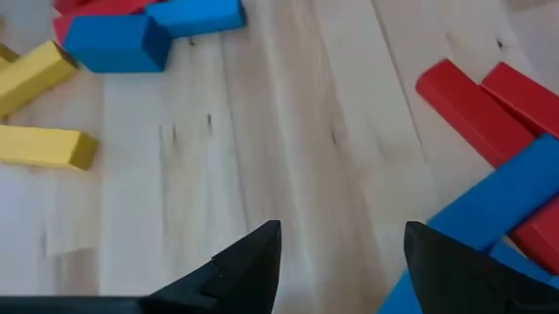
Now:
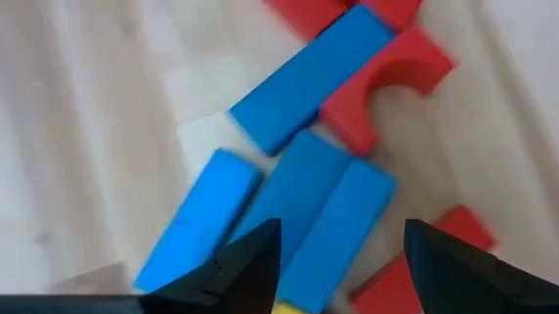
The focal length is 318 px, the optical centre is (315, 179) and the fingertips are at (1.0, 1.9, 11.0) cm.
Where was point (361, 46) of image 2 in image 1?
[554, 172]
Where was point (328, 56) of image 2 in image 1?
[523, 179]
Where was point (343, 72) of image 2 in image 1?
[538, 195]
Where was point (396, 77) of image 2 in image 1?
out of view
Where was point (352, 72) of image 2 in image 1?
[547, 196]
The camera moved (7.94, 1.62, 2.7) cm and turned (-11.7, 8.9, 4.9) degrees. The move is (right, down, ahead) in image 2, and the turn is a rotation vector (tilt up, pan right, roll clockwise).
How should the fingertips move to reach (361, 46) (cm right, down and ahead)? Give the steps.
Match in image 1: (554, 172)
Lens distortion: small
Corrected for the turn = (554, 172) rotated by (11.7, -8.9, -4.9) degrees = (486, 92)
Disparity in x = 486 - 361 = 125 px
Pixels from centre = 486 - 315 = 171 px
Depth = (focal length * move right - pixels from centre * move ahead) / disparity = (318 * 7.94 - 171 * 2.7) / 125 = (2524.92 - 461.7) / 125 = 2063.22 / 125 = 16.5 cm
Right of the camera = (x - centre x) * depth / focal length = (361 - 315) * 16.5 / 318 = 2.4 cm
Down from the camera = (y - centre y) * depth / focal length = (46 - 179) * 16.5 / 318 = -6.9 cm
From the fingertips = (right, down, depth) - fingertips = (2.4, -6.9, 16.5) - (1.0, 1.9, 11.0) = (1.4, -8.8, 5.5) cm
Is that point where the fingertips would close? no
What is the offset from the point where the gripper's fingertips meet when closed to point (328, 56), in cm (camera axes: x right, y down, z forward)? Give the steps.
Match in image 1: (523, 179)
Lens distortion: small
Corrected for the turn = (523, 179) rotated by (11.7, -8.9, -4.9) degrees = (459, 101)
Disparity in x = 459 - 328 = 131 px
Pixels from centre = 459 - 315 = 144 px
Depth = (focal length * move right - pixels from centre * move ahead) / disparity = (318 * 7.94 - 144 * 2.7) / 131 = (2524.92 - 388.8) / 131 = 2136.12 / 131 = 16.3 cm
Right of the camera = (x - centre x) * depth / focal length = (328 - 315) * 16.3 / 318 = 0.7 cm
Down from the camera = (y - centre y) * depth / focal length = (56 - 179) * 16.3 / 318 = -6.3 cm
From the fingertips = (right, down, depth) - fingertips = (0.7, -6.3, 16.3) - (1.0, 1.9, 11.0) = (-0.3, -8.2, 5.3) cm
Is that point where the fingertips would close? no
